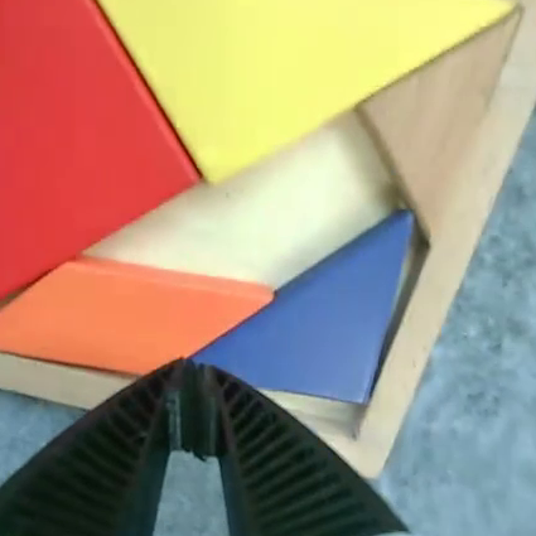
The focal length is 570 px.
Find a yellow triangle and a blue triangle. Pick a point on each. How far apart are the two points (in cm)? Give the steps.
Yellow triangle: pixel (251, 54), depth ≈ 11.4 cm
Blue triangle: pixel (313, 343), depth ≈ 13.4 cm
Difference across the image ≈ 6.2 cm
Depth difference = 13.4 - 11.4 = 2.0 cm
Total distance = sqrt(difference across the image^2 + depth difference^2) = sqrt(6.2^2 + 2.0^2) = 6.5 cm
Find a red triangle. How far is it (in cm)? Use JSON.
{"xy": [78, 151], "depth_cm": 12.1}
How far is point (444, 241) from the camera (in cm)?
12.4
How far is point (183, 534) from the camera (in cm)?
16.1
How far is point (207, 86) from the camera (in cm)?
11.6
